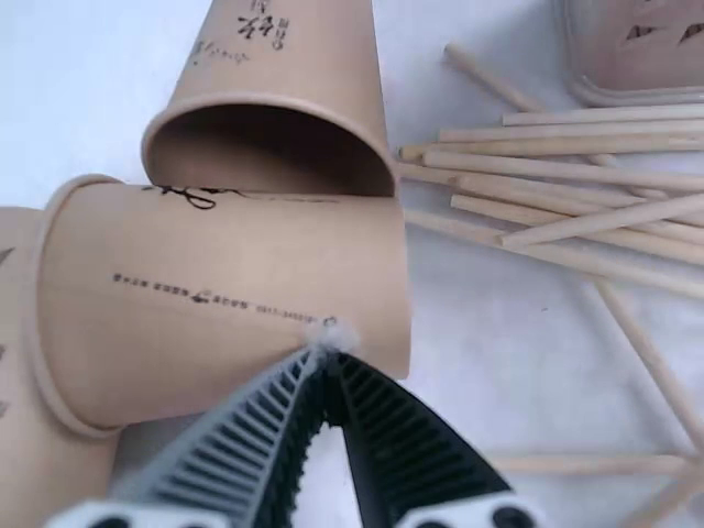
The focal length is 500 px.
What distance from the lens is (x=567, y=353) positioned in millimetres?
159

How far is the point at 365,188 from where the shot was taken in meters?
0.161

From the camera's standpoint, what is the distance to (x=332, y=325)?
117mm

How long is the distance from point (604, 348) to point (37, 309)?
157mm

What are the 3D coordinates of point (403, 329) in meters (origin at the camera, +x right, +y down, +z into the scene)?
(0.012, 0.016, 0.120)

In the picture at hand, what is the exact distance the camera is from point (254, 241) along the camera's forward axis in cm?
11.7

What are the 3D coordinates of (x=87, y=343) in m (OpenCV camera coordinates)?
(-0.059, 0.018, 0.112)

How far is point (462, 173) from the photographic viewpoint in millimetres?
179

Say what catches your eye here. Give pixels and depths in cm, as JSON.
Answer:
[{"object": "paper cups", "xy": [220, 296], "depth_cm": 11.1}]

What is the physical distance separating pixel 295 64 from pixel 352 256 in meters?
0.053

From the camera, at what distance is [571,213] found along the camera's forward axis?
17.0 cm

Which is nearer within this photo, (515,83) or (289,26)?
(289,26)

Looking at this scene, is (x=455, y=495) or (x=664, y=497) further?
(x=664, y=497)

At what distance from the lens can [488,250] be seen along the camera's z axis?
17.3 cm

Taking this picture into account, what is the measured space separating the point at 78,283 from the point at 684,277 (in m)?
0.174

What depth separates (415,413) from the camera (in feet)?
0.325

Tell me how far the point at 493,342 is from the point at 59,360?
123 mm

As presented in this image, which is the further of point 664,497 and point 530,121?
point 530,121
